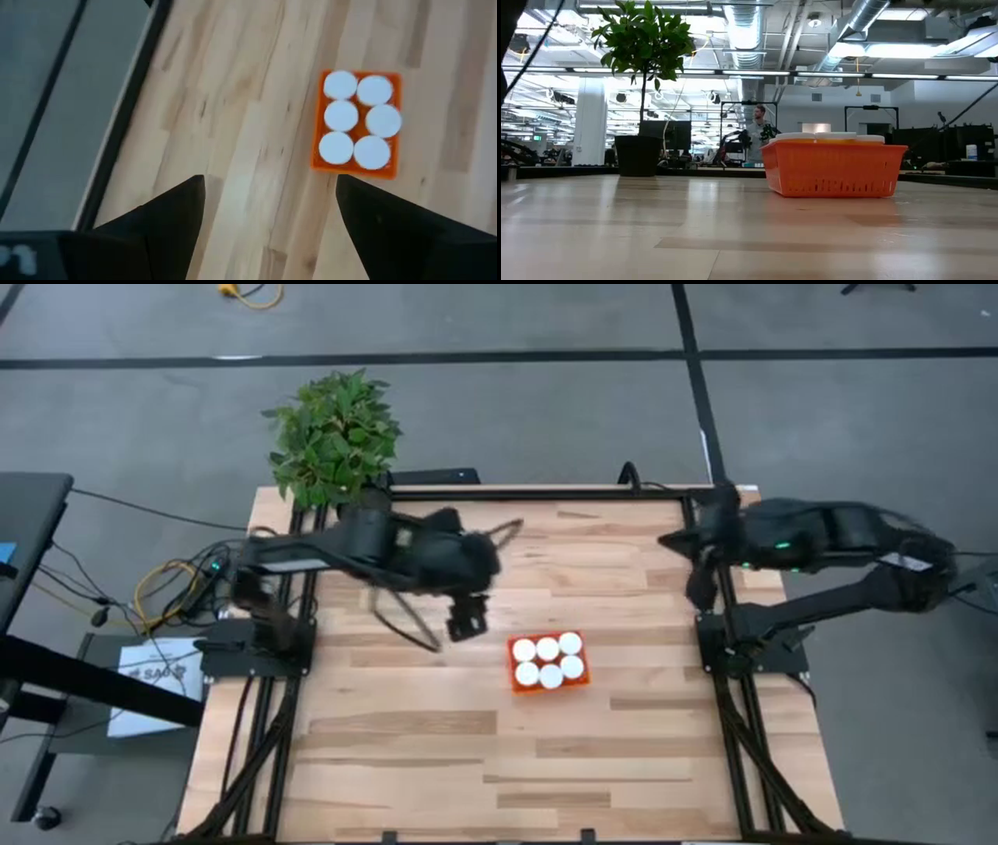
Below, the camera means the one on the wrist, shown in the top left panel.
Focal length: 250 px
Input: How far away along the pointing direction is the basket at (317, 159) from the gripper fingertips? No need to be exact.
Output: About 23 cm.
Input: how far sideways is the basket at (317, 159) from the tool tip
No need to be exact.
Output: Right 8 cm.
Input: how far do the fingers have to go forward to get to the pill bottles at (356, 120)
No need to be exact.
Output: About 24 cm.
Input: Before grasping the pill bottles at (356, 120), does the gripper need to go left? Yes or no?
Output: No.
